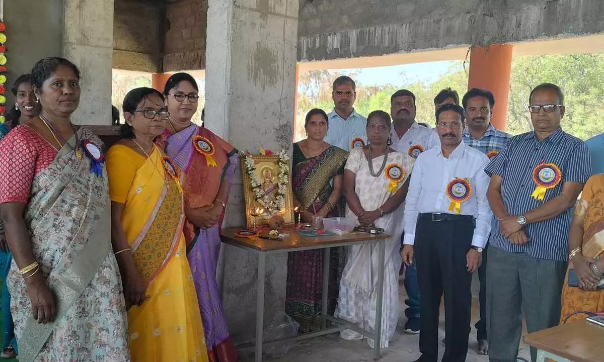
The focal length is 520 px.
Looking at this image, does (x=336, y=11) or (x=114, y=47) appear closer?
(x=336, y=11)

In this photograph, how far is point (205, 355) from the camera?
2.93m

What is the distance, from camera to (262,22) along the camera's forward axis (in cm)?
393

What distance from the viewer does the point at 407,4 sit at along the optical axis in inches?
257

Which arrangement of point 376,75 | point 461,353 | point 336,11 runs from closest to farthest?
1. point 461,353
2. point 336,11
3. point 376,75

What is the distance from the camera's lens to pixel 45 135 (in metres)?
2.27

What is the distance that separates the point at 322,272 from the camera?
4402 mm

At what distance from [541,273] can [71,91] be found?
108 inches

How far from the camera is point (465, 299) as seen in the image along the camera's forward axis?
3510 mm

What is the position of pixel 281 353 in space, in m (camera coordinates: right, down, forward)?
(-0.15, 1.27, 3.86)

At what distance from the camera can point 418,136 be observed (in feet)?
16.2

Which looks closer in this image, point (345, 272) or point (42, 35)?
point (345, 272)

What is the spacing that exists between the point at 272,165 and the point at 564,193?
1974mm

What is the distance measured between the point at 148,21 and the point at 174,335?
405 inches

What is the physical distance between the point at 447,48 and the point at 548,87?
10.5 ft

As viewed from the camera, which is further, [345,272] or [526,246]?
[345,272]

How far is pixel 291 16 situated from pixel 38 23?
3.61m

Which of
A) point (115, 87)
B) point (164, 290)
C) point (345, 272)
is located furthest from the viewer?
point (115, 87)

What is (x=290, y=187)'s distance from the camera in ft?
13.2

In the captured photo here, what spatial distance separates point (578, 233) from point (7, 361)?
11.8 ft

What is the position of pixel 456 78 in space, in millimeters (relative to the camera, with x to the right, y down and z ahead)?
(4599, -3054, 15570)

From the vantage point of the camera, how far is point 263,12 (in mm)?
3934

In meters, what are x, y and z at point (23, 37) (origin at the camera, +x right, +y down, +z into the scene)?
(-3.23, -1.67, 6.07)
